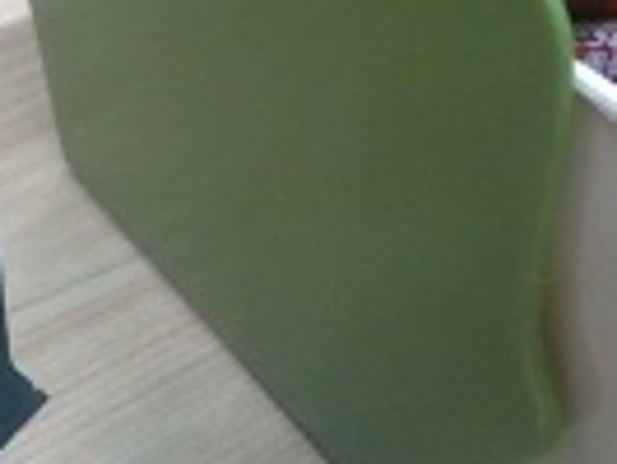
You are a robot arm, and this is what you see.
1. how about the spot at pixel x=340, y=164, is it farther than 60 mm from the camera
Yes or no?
yes
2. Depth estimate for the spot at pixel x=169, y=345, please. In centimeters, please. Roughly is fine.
22 cm
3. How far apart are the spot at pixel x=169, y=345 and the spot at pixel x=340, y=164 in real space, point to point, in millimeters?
93 mm
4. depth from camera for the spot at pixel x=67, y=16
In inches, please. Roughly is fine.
8 in
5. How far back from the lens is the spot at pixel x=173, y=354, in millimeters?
219 mm
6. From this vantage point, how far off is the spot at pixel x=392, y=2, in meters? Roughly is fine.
0.11 m
